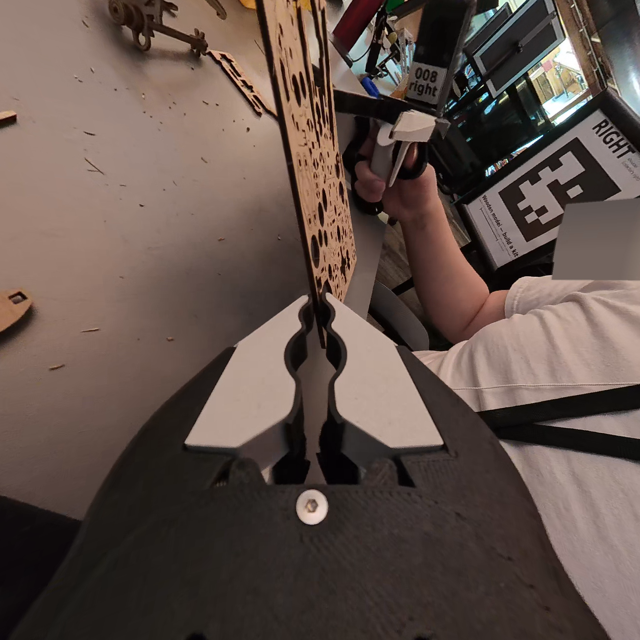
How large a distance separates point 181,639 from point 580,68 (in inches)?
293.93

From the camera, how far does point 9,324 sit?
0.097m

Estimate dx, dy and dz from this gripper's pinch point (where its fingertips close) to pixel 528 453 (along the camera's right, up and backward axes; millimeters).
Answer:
(166, -120, -60)

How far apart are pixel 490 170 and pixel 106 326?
12.873 feet

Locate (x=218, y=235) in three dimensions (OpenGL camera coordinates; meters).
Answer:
(-0.069, 0.057, -0.181)

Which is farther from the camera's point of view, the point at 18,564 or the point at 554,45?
the point at 554,45

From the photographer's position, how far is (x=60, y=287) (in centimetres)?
11.6

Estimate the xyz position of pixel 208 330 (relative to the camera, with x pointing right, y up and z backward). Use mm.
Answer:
(-63, -6, -152)

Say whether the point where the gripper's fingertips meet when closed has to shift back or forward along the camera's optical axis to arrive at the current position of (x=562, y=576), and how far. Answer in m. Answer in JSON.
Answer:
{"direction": "back", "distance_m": 0.108}

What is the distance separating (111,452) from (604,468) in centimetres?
29.4

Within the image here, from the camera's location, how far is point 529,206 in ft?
1.942

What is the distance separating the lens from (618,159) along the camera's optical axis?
1.606 ft

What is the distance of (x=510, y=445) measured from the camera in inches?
8.74

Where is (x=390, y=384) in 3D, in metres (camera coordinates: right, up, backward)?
(0.021, -0.019, -0.080)

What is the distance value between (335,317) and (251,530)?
0.076m

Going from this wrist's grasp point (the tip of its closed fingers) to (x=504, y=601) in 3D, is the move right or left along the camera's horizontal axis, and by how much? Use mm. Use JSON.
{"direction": "right", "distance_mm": 28}

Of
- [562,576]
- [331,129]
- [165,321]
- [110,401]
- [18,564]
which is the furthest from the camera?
[331,129]

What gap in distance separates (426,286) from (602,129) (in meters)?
0.491

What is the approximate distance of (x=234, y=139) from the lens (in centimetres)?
23.0

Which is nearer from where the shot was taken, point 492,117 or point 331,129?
point 331,129

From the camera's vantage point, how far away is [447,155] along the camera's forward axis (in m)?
1.858

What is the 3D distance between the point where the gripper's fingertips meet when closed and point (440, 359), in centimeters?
23.9

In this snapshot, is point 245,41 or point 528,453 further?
point 245,41

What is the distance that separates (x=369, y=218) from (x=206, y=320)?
10.84 inches

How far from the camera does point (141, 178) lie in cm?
16.0

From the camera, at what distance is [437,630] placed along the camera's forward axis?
37 mm

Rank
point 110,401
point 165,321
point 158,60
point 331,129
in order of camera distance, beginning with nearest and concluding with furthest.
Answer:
1. point 110,401
2. point 165,321
3. point 331,129
4. point 158,60
